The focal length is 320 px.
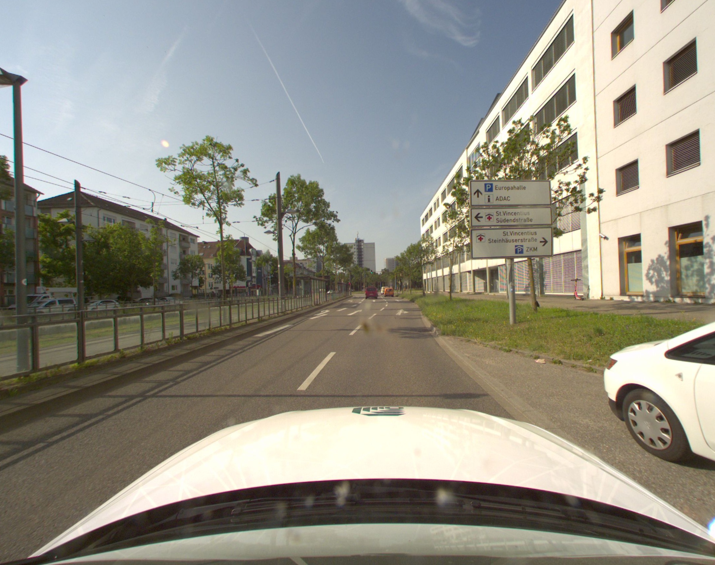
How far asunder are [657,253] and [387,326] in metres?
12.4

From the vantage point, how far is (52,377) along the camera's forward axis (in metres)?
5.04

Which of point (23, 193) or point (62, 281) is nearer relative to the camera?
point (23, 193)

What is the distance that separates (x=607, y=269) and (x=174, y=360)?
1981 centimetres

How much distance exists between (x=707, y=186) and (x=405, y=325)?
12465 mm

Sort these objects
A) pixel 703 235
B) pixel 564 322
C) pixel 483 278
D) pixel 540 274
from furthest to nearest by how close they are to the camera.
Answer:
pixel 483 278 → pixel 540 274 → pixel 703 235 → pixel 564 322

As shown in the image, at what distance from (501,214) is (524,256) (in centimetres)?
168

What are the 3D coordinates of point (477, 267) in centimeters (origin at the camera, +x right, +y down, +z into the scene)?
(1459, -173, 3738)

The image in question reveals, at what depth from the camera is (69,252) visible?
40784 millimetres

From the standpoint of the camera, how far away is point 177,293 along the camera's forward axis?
222 ft

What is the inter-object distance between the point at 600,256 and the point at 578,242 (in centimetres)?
231

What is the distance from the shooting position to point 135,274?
40.2 m

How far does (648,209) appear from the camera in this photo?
13.7m

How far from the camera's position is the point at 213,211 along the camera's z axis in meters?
12.4

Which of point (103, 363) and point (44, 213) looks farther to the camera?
point (44, 213)

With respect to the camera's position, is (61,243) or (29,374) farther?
(61,243)

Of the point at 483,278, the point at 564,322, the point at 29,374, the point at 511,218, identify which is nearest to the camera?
the point at 29,374

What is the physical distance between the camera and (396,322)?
14.7m

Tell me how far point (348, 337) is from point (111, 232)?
1894 inches

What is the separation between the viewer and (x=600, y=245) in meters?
16.7

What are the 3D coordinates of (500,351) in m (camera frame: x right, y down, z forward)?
(3.32, 1.58, 7.10)

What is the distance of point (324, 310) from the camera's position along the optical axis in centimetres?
2289

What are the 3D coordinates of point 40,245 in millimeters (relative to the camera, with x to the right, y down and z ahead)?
(-36929, -4180, 39085)
